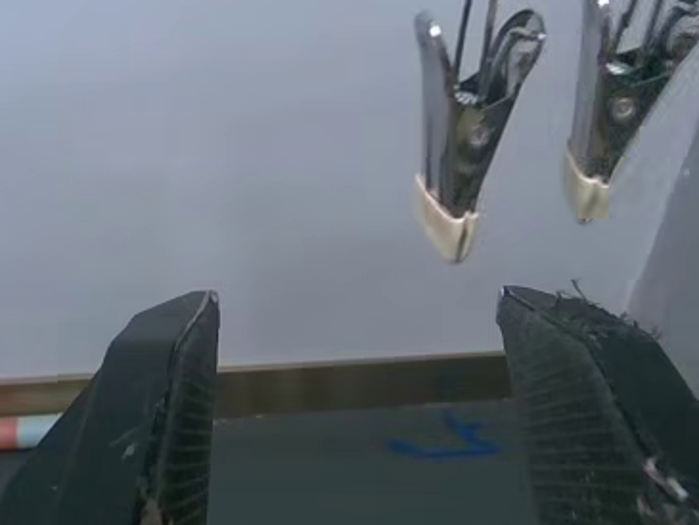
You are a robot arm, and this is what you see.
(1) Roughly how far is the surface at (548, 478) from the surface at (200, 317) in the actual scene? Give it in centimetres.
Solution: Approximately 4.4 centimetres
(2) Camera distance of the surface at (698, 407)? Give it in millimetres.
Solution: Approximately 70 millimetres
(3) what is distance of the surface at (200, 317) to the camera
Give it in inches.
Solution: Approximately 3.4 inches
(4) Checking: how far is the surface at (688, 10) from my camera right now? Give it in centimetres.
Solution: Approximately 18.8 centimetres
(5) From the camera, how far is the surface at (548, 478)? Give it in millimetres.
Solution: Approximately 86 millimetres
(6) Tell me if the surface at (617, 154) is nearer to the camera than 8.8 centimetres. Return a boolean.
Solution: False
